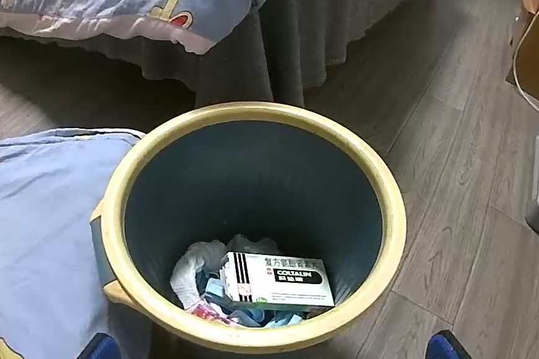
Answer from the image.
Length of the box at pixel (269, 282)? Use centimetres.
approximately 13.5 cm
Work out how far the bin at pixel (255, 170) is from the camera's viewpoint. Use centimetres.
approximately 43.4 cm
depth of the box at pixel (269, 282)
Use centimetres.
approximately 44.2 cm
